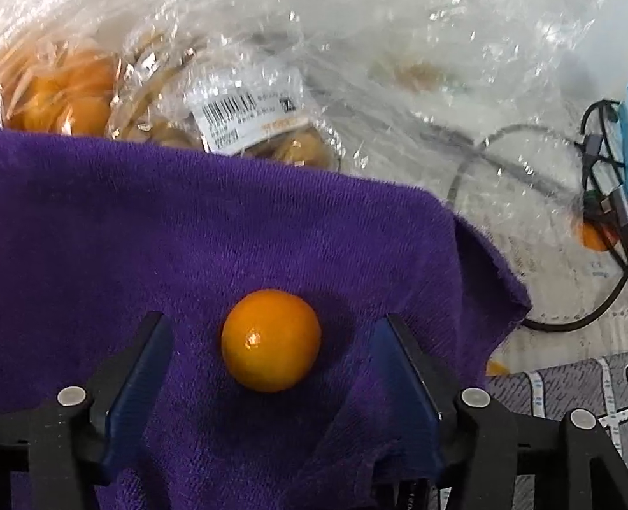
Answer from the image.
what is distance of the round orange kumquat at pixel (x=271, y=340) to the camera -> around 11.8cm
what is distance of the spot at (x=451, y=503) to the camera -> around 5.5cm
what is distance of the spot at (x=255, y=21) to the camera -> around 16.9cm
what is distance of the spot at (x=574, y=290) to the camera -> around 16.7cm
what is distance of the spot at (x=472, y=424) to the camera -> around 7.1cm
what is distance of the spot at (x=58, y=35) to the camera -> around 17.9cm
